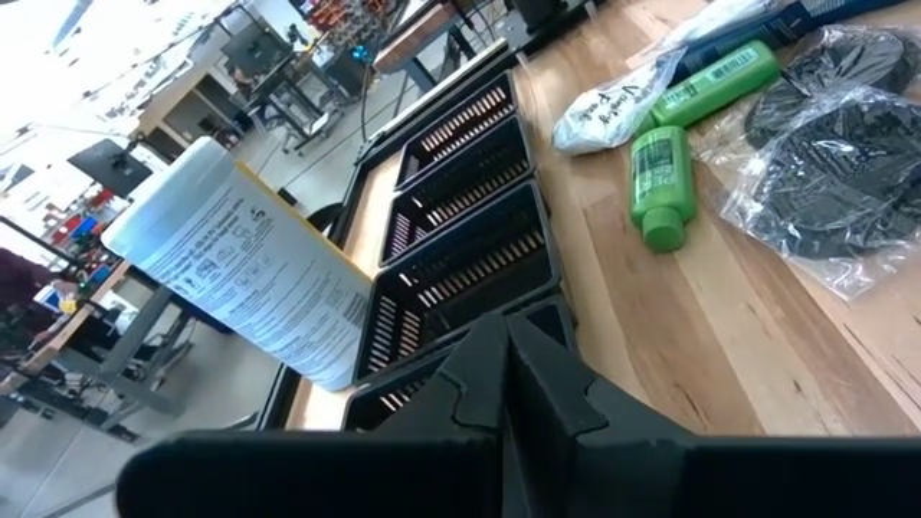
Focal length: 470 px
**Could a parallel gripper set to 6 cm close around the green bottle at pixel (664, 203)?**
Yes

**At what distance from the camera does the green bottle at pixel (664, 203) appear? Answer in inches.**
11.0

